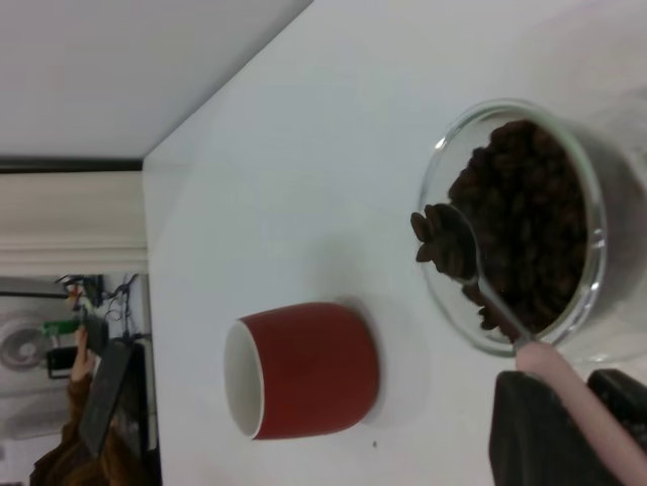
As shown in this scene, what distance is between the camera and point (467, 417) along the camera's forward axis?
34.7 cm

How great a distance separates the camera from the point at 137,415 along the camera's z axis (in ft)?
4.940

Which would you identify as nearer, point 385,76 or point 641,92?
point 641,92

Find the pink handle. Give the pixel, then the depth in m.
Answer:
(586, 404), 0.117 m

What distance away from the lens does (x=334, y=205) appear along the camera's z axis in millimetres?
465

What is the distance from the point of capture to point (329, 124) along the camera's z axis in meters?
0.466

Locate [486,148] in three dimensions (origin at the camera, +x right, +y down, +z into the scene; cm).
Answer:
(6.1, -3.6, 22.4)

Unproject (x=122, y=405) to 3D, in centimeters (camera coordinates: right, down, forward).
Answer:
(-51.2, 41.1, 162.4)

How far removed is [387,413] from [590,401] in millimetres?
311

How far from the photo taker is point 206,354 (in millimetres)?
761

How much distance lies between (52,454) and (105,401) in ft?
2.674

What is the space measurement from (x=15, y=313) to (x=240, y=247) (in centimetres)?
255.3

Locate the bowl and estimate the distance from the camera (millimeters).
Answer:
[536, 223], 210 millimeters

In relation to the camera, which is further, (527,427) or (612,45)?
(612,45)

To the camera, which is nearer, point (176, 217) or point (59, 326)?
point (176, 217)

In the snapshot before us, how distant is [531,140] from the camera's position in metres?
0.209

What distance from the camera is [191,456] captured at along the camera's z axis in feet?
2.775

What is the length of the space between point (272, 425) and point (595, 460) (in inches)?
12.33

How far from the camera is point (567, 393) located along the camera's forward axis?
118 millimetres
